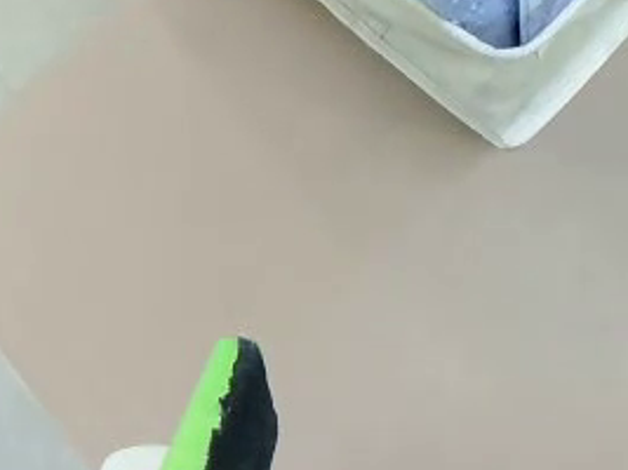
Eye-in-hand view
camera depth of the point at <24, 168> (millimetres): 663
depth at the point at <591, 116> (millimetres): 592
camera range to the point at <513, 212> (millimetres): 588
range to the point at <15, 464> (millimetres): 1481
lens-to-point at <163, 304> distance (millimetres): 619
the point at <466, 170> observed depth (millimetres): 600
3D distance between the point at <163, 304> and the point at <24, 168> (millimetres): 165
